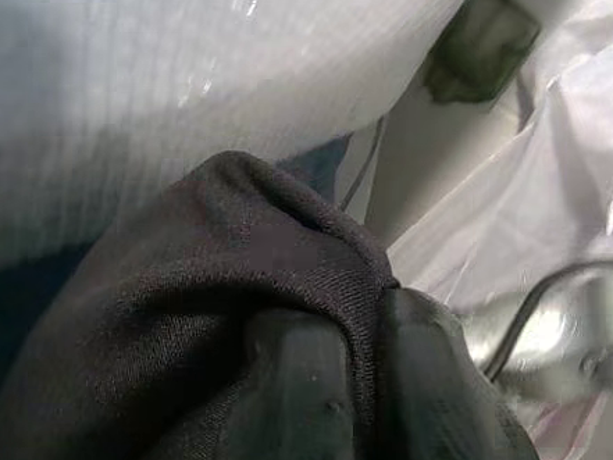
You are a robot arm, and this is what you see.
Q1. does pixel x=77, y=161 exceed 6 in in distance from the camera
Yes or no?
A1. Yes

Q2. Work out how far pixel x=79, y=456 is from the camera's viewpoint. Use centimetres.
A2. 9.9

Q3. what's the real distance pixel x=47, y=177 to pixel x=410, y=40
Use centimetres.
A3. 23.8

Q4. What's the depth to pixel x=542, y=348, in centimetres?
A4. 26.2

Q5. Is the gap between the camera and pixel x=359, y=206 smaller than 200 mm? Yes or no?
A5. No

